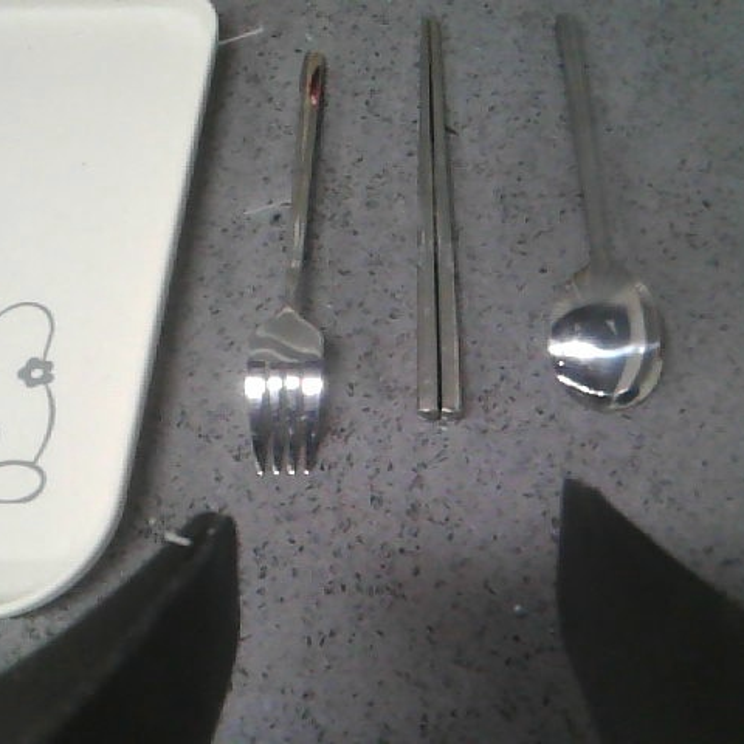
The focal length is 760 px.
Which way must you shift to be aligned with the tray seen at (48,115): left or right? left
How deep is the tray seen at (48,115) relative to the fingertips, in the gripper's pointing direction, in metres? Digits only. 0.225
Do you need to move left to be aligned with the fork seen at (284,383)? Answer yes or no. Yes.
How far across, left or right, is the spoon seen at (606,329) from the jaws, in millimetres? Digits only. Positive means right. 68
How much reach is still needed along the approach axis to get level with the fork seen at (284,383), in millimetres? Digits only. 123
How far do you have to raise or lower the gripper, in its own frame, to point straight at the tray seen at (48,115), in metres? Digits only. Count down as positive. -0.052
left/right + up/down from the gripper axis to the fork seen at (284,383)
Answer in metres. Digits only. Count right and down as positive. (-0.036, 0.022)
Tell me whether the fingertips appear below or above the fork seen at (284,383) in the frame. Below.
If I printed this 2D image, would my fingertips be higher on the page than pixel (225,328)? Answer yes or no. No.
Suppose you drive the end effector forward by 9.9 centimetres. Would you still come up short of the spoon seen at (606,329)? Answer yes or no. Yes.
